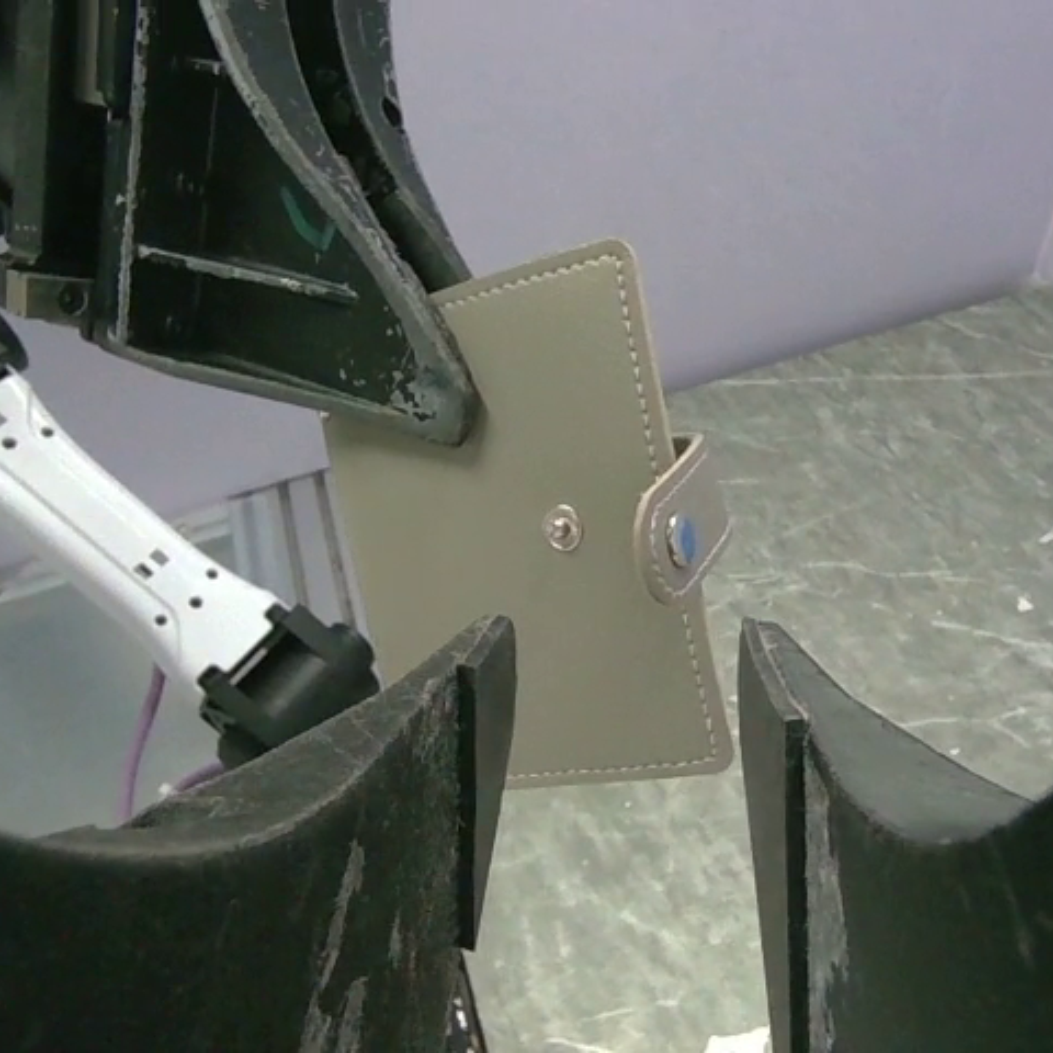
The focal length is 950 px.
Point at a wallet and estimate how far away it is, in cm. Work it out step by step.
Location: (553, 525)
Edge pixels: (480, 280), (591, 781)
Size in pixels = √((591 − 480)² + (781 − 280)²) = 513 px
Actual size ≈ 10.3 cm
Depth = focal length × actual size / size in pixels = 950 × 10.3 / 513 = 19.1 cm
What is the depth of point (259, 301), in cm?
20.2
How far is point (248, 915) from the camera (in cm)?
5.5
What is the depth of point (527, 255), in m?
0.726
